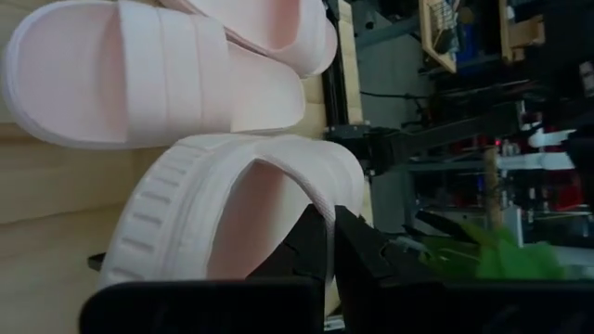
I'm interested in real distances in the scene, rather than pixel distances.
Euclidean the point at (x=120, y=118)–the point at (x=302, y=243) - 17.8 cm.
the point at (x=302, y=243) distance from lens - 7.5 cm.
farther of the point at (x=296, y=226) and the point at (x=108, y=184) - The point at (x=108, y=184).
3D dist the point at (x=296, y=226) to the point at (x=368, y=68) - 312.9 cm.
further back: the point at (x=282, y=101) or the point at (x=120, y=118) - The point at (x=282, y=101).
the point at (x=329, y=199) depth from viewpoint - 9.6 cm.
